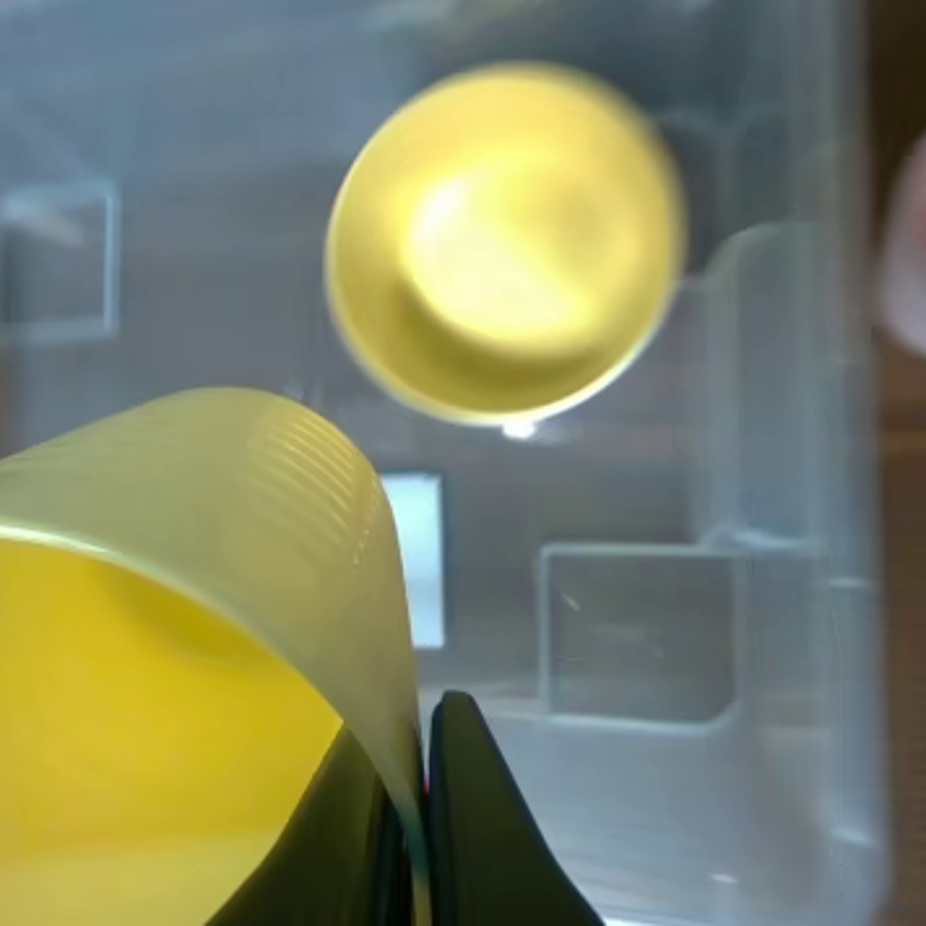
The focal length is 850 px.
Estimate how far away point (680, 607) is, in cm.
32.5
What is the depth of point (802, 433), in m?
0.317
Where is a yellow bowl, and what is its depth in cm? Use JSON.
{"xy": [508, 211], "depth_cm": 32.0}
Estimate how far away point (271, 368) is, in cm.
38.1
